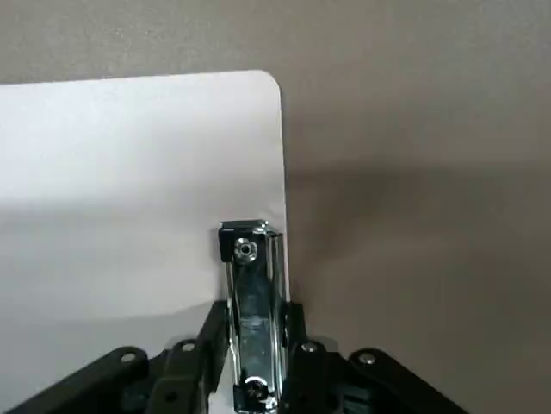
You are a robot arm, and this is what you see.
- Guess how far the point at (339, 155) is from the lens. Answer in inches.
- Close to 5.5 inches.
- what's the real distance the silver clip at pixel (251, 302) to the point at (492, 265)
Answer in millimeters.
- About 111 millimeters, straight-line.
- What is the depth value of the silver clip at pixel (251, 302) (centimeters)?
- Approximately 14.5 centimeters.
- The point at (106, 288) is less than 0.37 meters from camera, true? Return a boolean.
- true
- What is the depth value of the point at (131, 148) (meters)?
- About 0.139 meters from the camera.
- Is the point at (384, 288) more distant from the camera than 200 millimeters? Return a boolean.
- false
